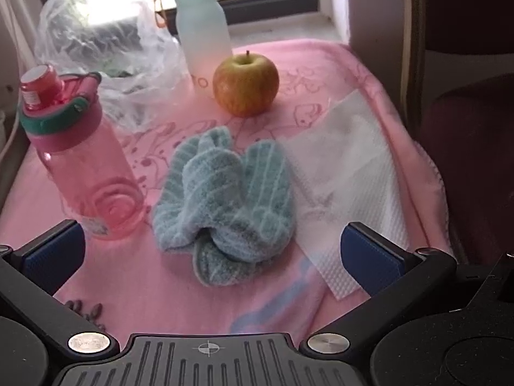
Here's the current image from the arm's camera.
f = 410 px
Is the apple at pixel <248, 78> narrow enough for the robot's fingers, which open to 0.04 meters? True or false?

False.

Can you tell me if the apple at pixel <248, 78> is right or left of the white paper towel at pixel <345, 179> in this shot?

Left.

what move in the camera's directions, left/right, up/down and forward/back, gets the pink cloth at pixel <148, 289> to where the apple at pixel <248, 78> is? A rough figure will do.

Right 0.10 meters / up 0.20 meters / forward 0.12 meters.

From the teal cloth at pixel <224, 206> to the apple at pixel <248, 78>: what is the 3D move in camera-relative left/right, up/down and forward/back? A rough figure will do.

Right 0.03 meters / up 0.12 meters / forward 0.15 meters.

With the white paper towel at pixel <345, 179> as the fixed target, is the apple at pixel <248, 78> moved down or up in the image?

Down.

